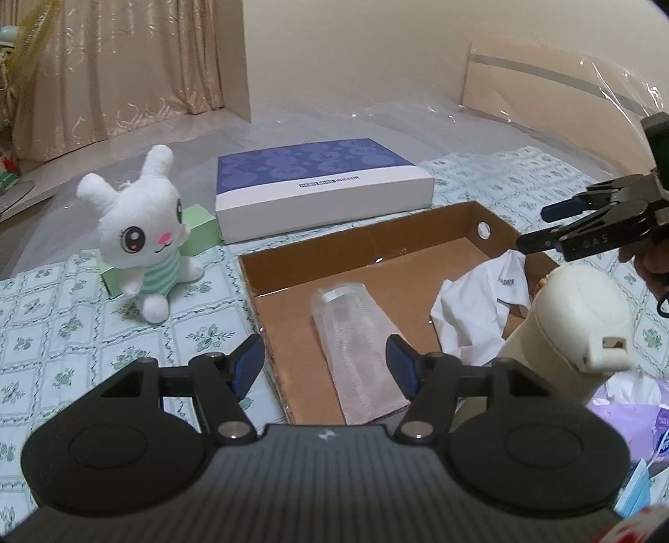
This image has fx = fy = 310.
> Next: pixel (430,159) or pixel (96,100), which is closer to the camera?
pixel (430,159)
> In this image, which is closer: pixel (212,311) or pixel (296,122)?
pixel (212,311)
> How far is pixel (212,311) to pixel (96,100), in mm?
1773
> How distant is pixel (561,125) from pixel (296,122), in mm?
1220
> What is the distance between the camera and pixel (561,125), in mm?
1039
